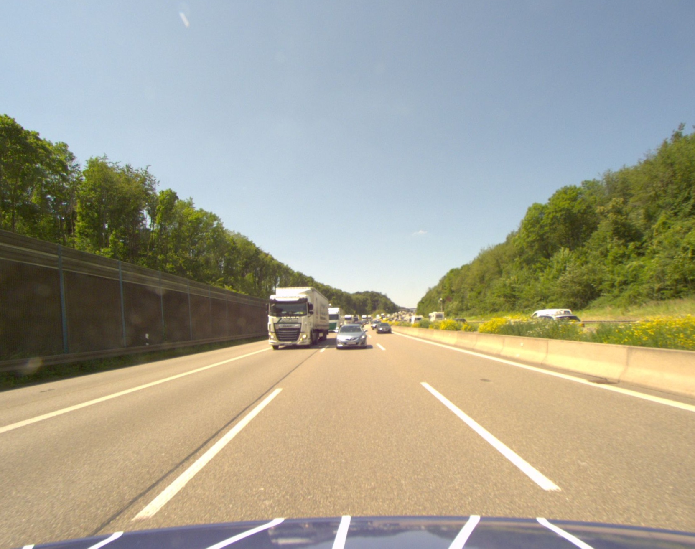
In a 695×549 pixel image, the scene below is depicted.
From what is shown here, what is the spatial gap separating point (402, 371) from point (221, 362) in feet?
30.6

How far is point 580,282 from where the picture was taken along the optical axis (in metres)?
55.8

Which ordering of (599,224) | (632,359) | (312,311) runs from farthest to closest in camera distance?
(599,224) → (312,311) → (632,359)

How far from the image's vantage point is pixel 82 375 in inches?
539

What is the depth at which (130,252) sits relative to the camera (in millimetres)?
72165

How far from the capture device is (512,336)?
15270mm

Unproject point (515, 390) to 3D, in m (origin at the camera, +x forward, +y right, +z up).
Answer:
(8.27, 3.76, -2.64)

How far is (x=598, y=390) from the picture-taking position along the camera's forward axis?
26.9 feet

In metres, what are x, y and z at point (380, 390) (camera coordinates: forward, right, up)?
(8.73, 0.78, -2.79)

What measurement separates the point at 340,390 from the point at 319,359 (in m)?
8.12

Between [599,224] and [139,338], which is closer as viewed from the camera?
[139,338]

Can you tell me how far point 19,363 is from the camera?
11984 millimetres

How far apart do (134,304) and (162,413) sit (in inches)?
603

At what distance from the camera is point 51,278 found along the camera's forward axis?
1483 centimetres

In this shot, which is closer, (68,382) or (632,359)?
(632,359)

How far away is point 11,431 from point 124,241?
79.3 m

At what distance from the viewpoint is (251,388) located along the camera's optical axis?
968 centimetres

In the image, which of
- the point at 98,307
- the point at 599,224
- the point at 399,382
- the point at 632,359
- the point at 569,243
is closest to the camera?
the point at 632,359

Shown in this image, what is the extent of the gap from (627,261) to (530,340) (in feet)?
160

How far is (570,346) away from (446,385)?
4018 millimetres

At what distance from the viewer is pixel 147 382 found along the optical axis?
1161cm

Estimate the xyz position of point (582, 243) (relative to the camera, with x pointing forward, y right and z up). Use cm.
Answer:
(7202, 4356, 522)

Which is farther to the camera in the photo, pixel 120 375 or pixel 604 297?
pixel 604 297
